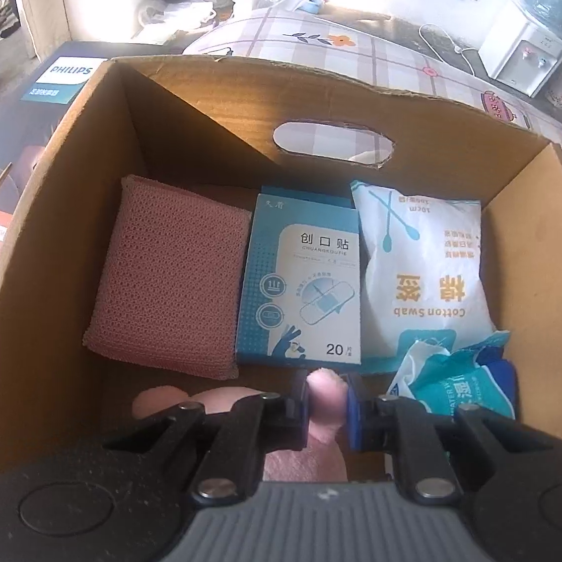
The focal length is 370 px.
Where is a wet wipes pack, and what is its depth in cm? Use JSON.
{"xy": [462, 382], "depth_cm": 19.9}
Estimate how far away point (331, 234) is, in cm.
23.8
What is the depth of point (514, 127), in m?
0.198
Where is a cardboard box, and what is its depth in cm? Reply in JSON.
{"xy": [546, 273], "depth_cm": 20.3}
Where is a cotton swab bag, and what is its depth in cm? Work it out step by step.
Location: (422, 273)
Edges: (365, 271), (480, 263)
Size in pixels = sqrt((480 - 365)^2 + (271 - 263)^2) = 115 px
Actual size ≈ 7.4 cm
Distance from the camera = focal length * actual size / size in pixels = 370 * 7.4 / 115 = 23.8 cm
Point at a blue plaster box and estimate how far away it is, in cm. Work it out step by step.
Location: (303, 283)
Edges: (244, 274), (361, 282)
Size in pixels = sqrt((361 - 244)^2 + (282 - 274)^2) = 117 px
Actual size ≈ 7.1 cm
Distance from the camera = focal length * actual size / size in pixels = 370 * 7.1 / 117 = 22.5 cm
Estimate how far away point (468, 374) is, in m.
0.206
